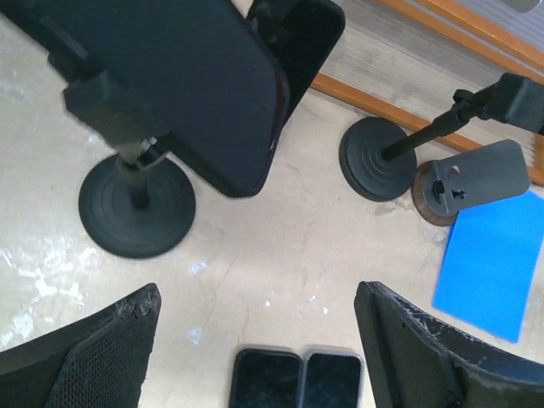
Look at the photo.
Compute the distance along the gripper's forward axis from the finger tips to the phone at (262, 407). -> The fingertips would come level with the phone at (262, 407) after a forward move of 5.2 centimetres.
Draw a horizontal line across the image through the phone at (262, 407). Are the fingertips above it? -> Yes.
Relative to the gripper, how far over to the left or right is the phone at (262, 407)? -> With respect to the gripper tips, the lateral displacement of the phone at (262, 407) is 1.7 centimetres to the left.
